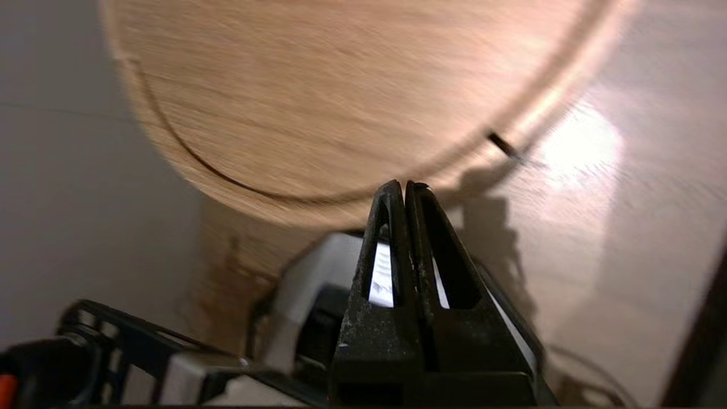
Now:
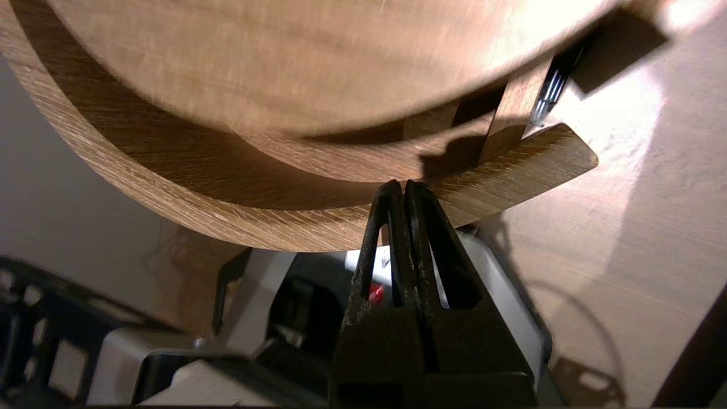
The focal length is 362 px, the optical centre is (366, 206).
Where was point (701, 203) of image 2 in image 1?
[667, 226]
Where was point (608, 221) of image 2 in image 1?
[590, 247]
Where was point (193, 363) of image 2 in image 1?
[240, 377]
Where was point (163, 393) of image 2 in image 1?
[219, 397]
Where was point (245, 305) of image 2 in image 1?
[273, 337]
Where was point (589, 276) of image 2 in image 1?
[579, 297]
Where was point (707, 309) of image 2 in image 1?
[686, 321]
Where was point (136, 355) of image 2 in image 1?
[196, 371]
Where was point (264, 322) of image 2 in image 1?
[292, 352]
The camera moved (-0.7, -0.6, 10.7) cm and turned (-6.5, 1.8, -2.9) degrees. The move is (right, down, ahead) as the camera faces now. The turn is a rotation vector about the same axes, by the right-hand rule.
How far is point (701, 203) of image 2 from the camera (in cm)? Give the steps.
Match in image 1: (667, 226)
Lens distortion: small
With the camera's turn undone = (667, 226) rotated by (6.5, -1.8, 2.9) degrees = (647, 199)
Disparity in x = 647 - 701 = -54 px
Pixels from centre = 647 - 366 = 281 px
Depth = (focal length * move right - pixels from centre * move ahead) / disparity = (362 * (-0.7) - 281 * 10.7) / (-54) = (-253.4 - 3006.7) / (-54) = -3260.1 / (-54) = 60.4 cm
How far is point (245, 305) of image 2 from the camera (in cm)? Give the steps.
Match in image 1: (273, 337)
Lens distortion: small
With the camera's turn undone = (273, 337) rotated by (6.5, -1.8, 2.9) degrees = (259, 288)
Disparity in y = 288 - 305 = -17 px
Pixels from centre = 288 - 206 = 82 px
Depth = (focal length * move down - pixels from centre * move ahead) / disparity = (362 * (-0.6) - 82 * 10.7) / (-17) = (-217.2 - 877.4) / (-17) = -1094.6 / (-17) = 64.4 cm
